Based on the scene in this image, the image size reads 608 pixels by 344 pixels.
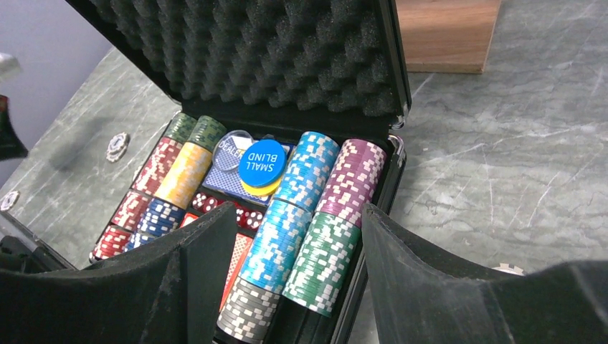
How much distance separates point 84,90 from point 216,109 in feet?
1.52

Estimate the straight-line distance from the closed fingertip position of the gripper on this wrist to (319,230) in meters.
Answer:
0.09

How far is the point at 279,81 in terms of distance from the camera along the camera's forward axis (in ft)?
0.94

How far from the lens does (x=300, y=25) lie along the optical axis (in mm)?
215

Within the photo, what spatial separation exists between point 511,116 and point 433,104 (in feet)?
0.22

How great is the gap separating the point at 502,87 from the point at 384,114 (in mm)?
119

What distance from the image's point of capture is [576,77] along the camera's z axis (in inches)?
10.16

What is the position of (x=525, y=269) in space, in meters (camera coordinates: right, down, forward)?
(0.148, 0.068, 0.212)

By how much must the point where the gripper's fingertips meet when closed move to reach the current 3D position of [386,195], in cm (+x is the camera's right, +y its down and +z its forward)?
(6.6, 0.1, 9.5)

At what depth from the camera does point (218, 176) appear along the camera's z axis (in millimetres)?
328

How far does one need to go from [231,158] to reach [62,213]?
32.8 cm

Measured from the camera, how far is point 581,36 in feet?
0.90

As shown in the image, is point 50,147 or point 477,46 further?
point 50,147

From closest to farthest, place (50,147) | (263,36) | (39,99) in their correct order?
(263,36) → (50,147) → (39,99)

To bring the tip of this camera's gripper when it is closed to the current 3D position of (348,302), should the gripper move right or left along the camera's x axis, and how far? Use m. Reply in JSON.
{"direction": "right", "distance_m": 0.033}

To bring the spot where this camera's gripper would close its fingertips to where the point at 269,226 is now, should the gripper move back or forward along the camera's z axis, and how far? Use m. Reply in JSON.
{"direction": "forward", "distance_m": 0.104}

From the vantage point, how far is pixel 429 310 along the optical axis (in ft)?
0.21

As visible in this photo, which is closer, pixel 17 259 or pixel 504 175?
pixel 504 175

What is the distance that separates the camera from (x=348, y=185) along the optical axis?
0.24 metres

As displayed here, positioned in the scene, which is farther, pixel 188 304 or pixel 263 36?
pixel 263 36

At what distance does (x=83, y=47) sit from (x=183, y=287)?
0.80 m

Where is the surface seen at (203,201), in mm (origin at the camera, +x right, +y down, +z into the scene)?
(-111, 32, 323)

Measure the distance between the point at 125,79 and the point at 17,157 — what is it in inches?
8.47

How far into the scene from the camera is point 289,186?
26.4cm

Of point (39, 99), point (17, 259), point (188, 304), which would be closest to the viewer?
point (188, 304)

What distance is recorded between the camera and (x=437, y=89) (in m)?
0.31

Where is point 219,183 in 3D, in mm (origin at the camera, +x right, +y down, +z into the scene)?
(-95, 13, 325)
